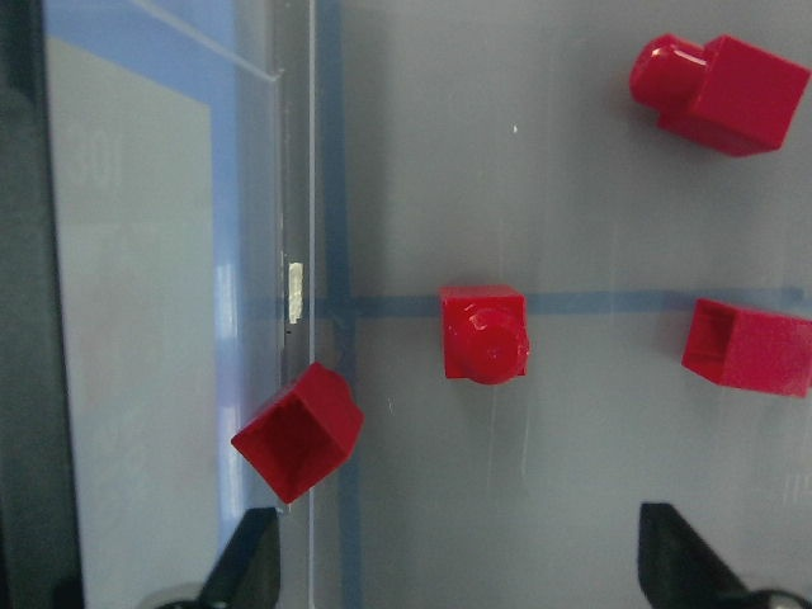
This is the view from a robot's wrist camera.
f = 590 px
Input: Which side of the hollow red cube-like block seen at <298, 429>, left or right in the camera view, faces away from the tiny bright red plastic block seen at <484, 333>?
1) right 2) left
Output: 2
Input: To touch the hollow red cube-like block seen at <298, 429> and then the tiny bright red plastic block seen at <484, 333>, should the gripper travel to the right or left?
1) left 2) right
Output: 2
